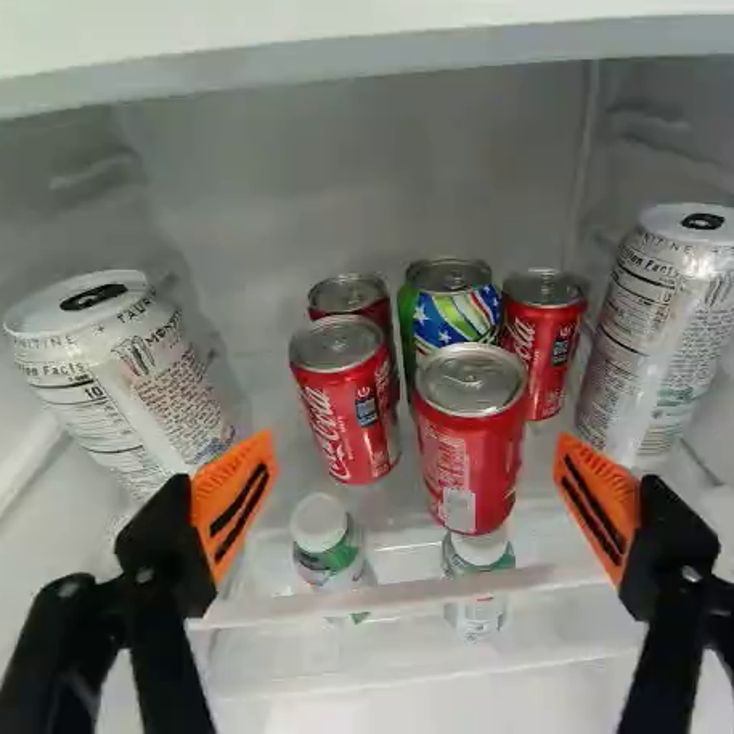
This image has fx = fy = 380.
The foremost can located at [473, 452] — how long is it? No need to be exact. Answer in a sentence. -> End to end, the foremost can located at [473, 452] spans about 11 cm.
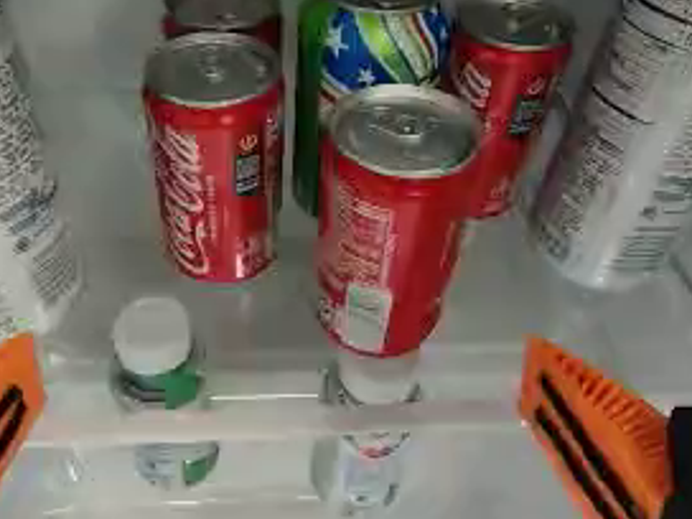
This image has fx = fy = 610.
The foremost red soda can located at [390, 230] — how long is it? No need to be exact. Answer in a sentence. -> End to end, the foremost red soda can located at [390, 230] spans about 11 cm.
